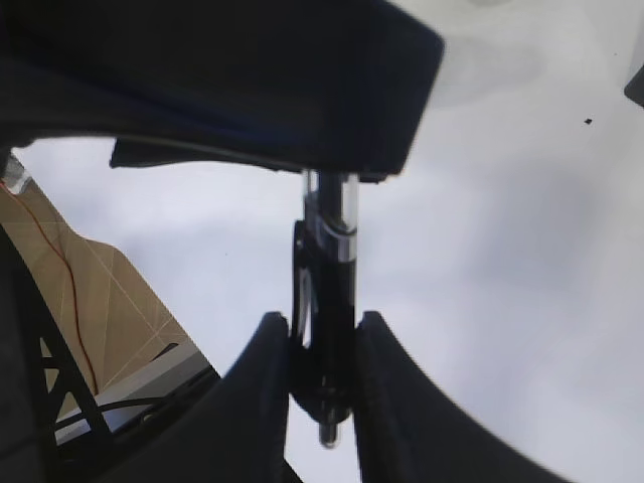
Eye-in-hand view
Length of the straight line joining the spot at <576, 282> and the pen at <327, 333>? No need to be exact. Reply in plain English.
Somewhere around 0.31 m.

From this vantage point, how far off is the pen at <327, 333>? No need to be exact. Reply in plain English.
About 0.11 m.

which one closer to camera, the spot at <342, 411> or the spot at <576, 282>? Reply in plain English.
The spot at <342, 411>, it seems.

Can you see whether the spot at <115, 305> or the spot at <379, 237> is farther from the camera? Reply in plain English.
I'd go with the spot at <115, 305>.

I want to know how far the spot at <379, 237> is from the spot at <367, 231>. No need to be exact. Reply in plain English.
Roughly 0.01 m.

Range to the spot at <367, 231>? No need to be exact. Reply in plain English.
Its depth is about 0.40 m.

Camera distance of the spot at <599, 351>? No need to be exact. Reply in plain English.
Close to 0.35 m.

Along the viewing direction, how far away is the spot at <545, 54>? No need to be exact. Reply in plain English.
I'd estimate 0.39 m.

